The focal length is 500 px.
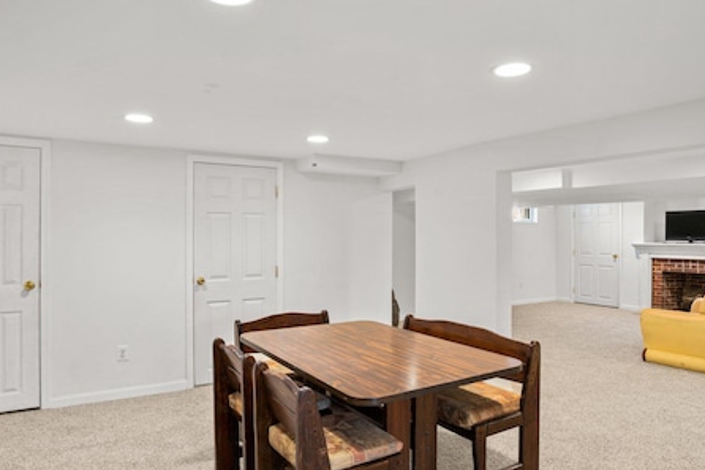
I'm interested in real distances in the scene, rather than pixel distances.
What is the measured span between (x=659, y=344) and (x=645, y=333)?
17cm

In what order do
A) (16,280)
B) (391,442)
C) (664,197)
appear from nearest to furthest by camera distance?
(391,442) → (16,280) → (664,197)

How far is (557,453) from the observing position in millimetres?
2916

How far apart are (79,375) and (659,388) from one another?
4.78m

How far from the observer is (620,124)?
9.53 ft

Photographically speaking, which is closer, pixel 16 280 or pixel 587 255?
pixel 16 280

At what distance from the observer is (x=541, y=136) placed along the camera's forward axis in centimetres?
340

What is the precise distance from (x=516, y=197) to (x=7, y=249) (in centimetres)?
539

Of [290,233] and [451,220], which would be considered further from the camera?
[290,233]

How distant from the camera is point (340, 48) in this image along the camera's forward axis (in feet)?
6.39

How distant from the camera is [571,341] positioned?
618 cm

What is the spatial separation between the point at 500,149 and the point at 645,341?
299cm

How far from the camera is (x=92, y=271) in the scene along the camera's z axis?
162 inches

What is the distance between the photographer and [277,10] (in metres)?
1.63

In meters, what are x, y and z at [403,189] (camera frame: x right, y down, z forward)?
(0.53, -0.46, 5.08)

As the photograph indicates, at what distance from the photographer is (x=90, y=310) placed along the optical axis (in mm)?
4117

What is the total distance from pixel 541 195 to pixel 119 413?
501 centimetres

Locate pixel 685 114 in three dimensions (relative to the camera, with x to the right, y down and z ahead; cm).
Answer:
(179, -64, 258)

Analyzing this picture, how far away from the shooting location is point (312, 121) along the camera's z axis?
127 inches

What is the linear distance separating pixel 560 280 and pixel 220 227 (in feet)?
25.5

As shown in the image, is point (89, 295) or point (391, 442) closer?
point (391, 442)

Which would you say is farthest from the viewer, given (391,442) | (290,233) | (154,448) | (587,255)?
(587,255)

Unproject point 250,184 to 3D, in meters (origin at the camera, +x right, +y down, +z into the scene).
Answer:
(-0.93, -0.47, 4.74)
